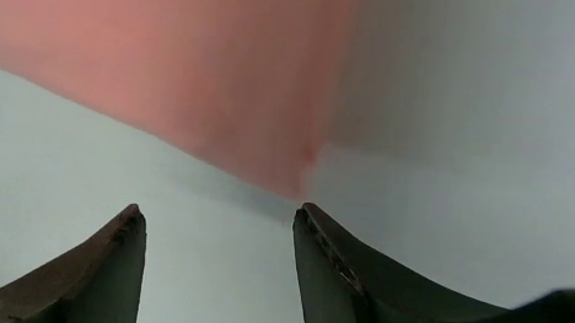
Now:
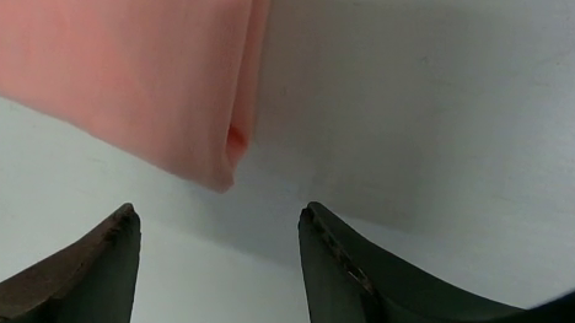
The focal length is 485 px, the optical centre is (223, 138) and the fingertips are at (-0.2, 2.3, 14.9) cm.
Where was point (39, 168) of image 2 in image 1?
[105, 169]
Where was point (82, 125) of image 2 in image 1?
[159, 134]
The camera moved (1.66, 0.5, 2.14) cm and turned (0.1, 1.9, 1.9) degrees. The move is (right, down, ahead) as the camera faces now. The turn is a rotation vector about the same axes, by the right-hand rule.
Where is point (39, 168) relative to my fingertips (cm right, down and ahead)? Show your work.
Same point in image 1: (105, 169)
Lens distortion: small
Corrected for the turn = (105, 169) rotated by (-0.1, -1.9, -1.9) degrees = (89, 174)
Shift in x = 89 - 39 = 50 px
Pixels from centre = 89 - 223 = -134 px
Depth = (focal length * move right - pixels from centre * move ahead) / shift = (485 * 1.66 - (-134) * 2.14) / 50 = (805.1 - (-286.76)) / 50 = 1091.86 / 50 = 21.8 cm
Right of the camera = (x - centre x) * depth / focal length = (39 - 223) * 21.8 / 485 = -8.3 cm
Down from the camera = (y - centre y) * depth / focal length = (168 - 138) * 21.8 / 485 = 1.3 cm
From the fingertips = (right, down, depth) - fingertips = (-8.3, 1.3, 21.8) - (-0.2, 2.3, 14.9) = (-8.1, -1.0, 6.9) cm
Between the fingers? no
